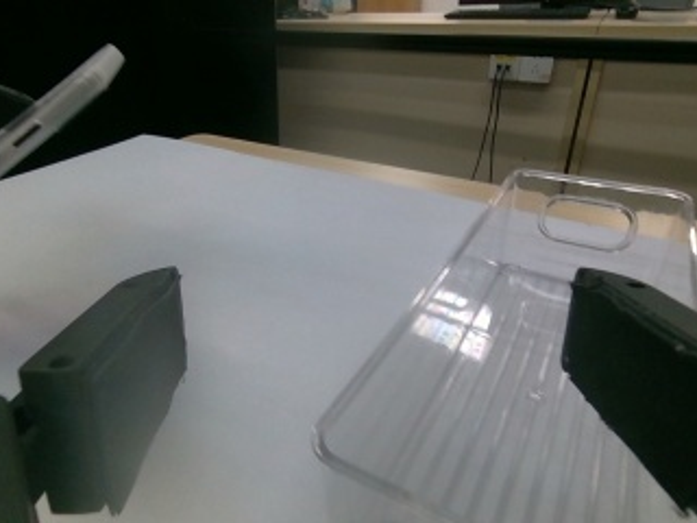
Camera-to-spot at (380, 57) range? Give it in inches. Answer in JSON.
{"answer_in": 60.0}
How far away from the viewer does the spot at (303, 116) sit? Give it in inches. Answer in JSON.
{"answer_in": 69.6}
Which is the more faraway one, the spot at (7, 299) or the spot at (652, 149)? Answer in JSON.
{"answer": "spot at (652, 149)"}
